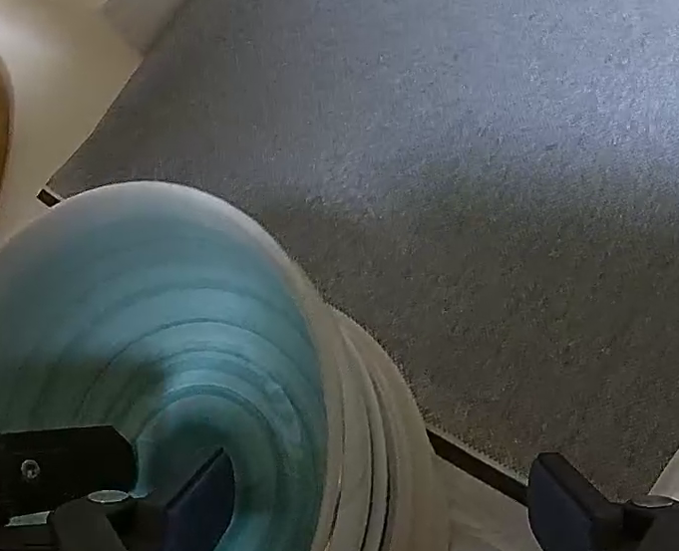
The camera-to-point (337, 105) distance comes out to 282 mm.
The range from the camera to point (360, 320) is 232 mm.
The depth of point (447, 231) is 236 mm.
